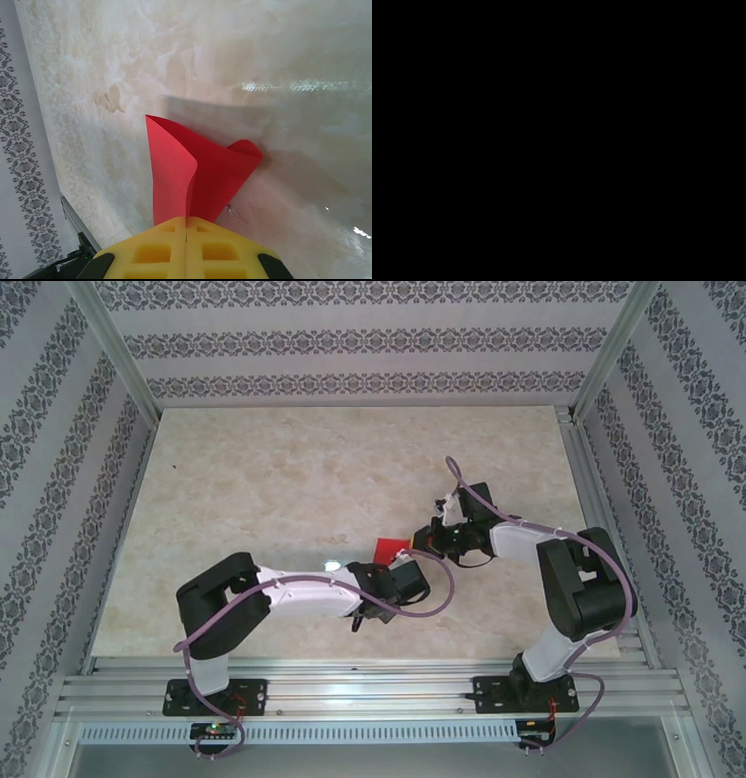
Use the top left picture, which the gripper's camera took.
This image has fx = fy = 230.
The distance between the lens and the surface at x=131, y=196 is 24.7 centimetres.
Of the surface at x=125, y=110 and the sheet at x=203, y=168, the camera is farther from the surface at x=125, y=110.
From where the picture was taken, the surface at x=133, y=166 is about 22.5 centimetres away.
